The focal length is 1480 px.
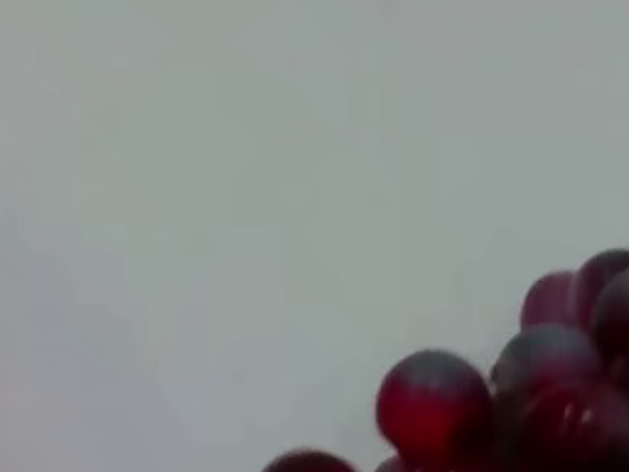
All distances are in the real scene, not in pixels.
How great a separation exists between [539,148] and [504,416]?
0.146m

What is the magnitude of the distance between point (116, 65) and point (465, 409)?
0.204 metres

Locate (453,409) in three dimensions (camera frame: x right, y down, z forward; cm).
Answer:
(2.1, 2.7, 23.8)

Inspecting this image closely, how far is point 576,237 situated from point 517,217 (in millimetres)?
14

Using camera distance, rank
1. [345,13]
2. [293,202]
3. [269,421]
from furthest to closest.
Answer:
[345,13]
[293,202]
[269,421]

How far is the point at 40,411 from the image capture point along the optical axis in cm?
30.3

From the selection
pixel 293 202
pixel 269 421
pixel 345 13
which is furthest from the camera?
pixel 345 13

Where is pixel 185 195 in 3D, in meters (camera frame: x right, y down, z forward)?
(-0.031, -0.010, 0.362)

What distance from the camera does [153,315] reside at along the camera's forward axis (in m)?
0.326

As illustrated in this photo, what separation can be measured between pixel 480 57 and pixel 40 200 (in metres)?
0.128

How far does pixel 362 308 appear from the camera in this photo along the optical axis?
1.076ft

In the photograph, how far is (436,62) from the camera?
0.408m

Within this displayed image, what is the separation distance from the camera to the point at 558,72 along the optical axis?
1.320 feet

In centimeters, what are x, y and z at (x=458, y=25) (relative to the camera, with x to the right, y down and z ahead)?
(4.0, -5.9, 42.4)

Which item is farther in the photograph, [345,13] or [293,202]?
[345,13]

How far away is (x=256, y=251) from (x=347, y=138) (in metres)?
0.051

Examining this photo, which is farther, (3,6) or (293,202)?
(3,6)

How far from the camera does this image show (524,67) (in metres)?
0.405

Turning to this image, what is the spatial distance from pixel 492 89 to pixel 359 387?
0.118 metres

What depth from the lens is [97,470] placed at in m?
0.290

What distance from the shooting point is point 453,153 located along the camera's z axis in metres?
0.373

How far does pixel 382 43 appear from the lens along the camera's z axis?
0.418m
